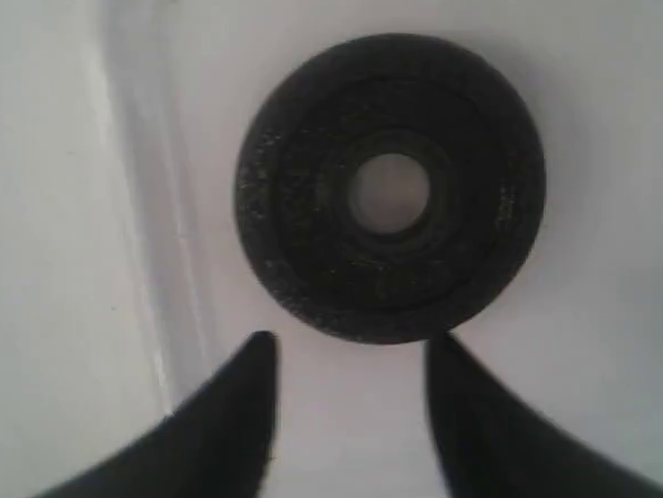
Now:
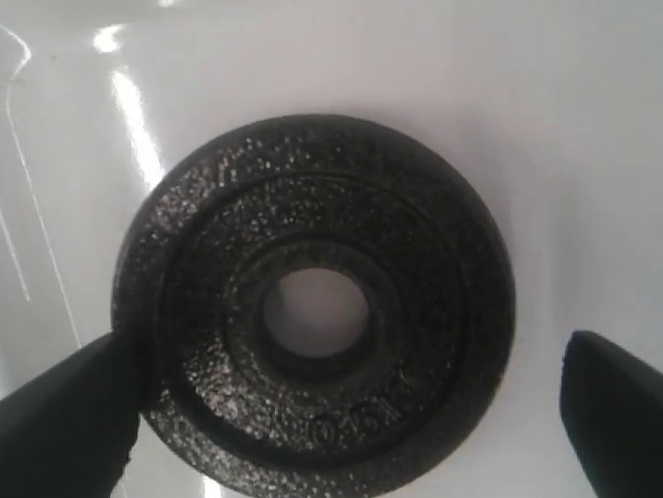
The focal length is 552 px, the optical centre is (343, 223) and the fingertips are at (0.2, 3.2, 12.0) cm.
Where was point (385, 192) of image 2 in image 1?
[454, 93]
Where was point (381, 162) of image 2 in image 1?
[451, 72]
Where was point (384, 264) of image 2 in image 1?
[447, 151]
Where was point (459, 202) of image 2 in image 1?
[510, 102]
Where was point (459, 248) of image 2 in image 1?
[507, 138]
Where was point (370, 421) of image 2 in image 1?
[426, 279]
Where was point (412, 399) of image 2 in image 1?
[460, 261]
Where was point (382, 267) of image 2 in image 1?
[446, 154]
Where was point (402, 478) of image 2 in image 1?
[453, 320]
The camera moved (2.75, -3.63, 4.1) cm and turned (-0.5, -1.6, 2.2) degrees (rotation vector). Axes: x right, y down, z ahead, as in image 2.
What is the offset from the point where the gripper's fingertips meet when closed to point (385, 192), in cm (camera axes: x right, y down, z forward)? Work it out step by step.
Match in image 1: (454, 93)
Lens distortion: small
Corrected for the turn = (454, 93) rotated by (0.5, 1.6, -2.2) degrees = (465, 83)
Parallax in y = 83 - 192 = -109 px
Pixels from centre = 83 - 223 = -140 px
Depth = (focal length * move down - pixels from centre * move ahead) / parallax = (552 * (-3.63) - (-140) * 4.1) / (-109) = (-2003.76 - (-574)) / (-109) = -1429.76 / (-109) = 13.1 cm
Right of the camera = (x - centre x) * depth / focal length = (385 - 343) * 13.1 / 552 = 1.0 cm
Down from the camera = (y - centre y) * depth / focal length = (192 - 223) * 13.1 / 552 = -0.7 cm
From the fingertips = (right, down, depth) - fingertips = (1.0, -0.7, 13.1) - (0.2, 3.2, 12.0) = (0.8, -3.9, 1.1) cm
If I closed now, would that point be between the fingertips? no
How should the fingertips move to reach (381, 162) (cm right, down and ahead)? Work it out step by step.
Match in image 1: (451, 72)
Lens distortion: small
Corrected for the turn = (451, 72) rotated by (0.5, 1.6, -2.2) degrees = (461, 62)
Parallax in y = 62 - 162 = -100 px
Pixels from centre = 62 - 223 = -161 px
Depth = (focal length * move down - pixels from centre * move ahead) / parallax = (552 * (-3.63) - (-161) * 4.1) / (-100) = (-2003.76 - (-660.1)) / (-100) = -1343.66 / (-100) = 13.4 cm
Right of the camera = (x - centre x) * depth / focal length = (381 - 343) * 13.4 / 552 = 0.9 cm
Down from the camera = (y - centre y) * depth / focal length = (162 - 223) * 13.4 / 552 = -1.5 cm
From the fingertips = (right, down, depth) - fingertips = (0.9, -1.5, 13.4) - (0.2, 3.2, 12.0) = (0.7, -4.7, 1.4) cm
If I closed now, would that point be between the fingertips? no
